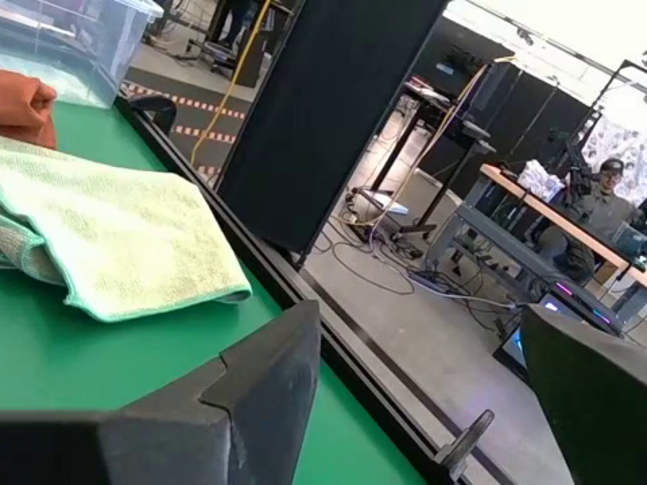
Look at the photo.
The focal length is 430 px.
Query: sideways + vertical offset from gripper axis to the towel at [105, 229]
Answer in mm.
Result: 239 mm left, then 56 mm down
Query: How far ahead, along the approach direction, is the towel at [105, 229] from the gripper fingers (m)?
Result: 0.237 m
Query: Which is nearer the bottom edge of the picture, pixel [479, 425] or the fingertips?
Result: pixel [479, 425]
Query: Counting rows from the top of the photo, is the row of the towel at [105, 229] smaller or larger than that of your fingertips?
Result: smaller
